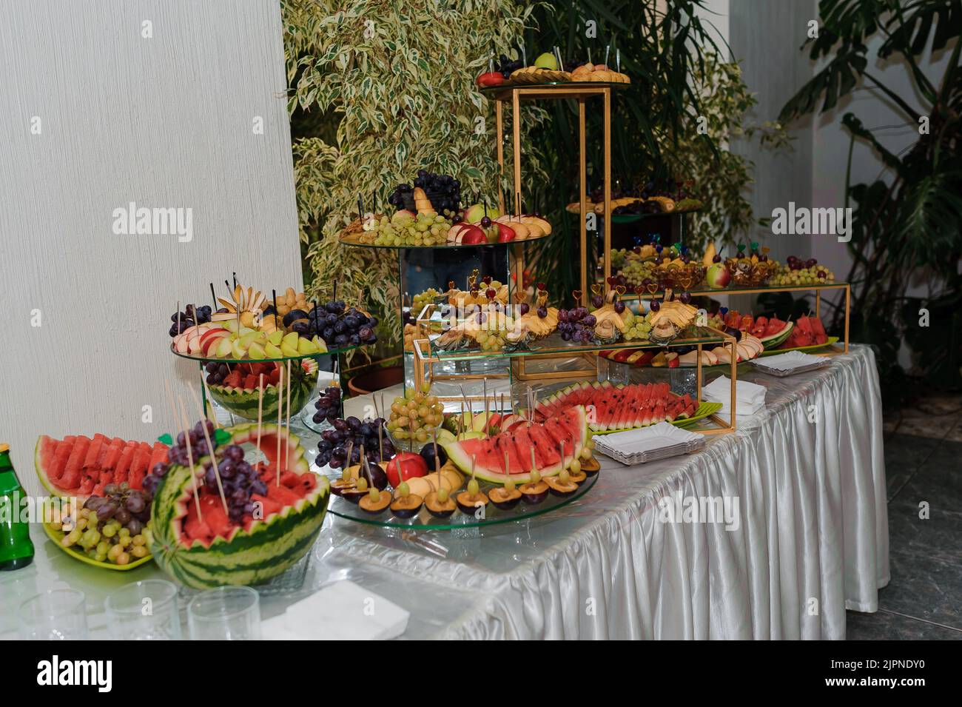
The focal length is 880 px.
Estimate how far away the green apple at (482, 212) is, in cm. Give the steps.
Opposite edges: (463, 218), (498, 210)
Physical size ≈ 10.0 cm
Size in the image = √((498 - 463)² + (218 - 210)²) = 36 px
Distance from the camera = focal length · physical size / size in the image = 880 · 10.0 / 36 = 244.4 cm
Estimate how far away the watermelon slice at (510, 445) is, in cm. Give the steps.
Opposite edges: (452, 461), (587, 422)
Physical size ≈ 25.8 cm
Size in the image = √((587 - 452)² + (461 - 422)²) = 141 px
Distance from the camera = focal length · physical size / size in the image = 880 · 25.8 / 141 = 161.0 cm
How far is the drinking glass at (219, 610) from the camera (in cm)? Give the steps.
Opposite edges: (186, 614), (260, 614)
Physical size ≈ 10.1 cm
Size in the image = 260 - 186 = 74 px
Distance from the camera = focal length · physical size / size in the image = 880 · 10.1 / 74 = 120.1 cm
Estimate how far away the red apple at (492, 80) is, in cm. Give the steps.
Opposite edges: (476, 80), (504, 78)
Physical size ≈ 8.6 cm
Size in the image = √((504 - 476)² + (80 - 78)²) = 28 px
Distance from the camera = focal length · physical size / size in the image = 880 · 8.6 / 28 = 270.3 cm
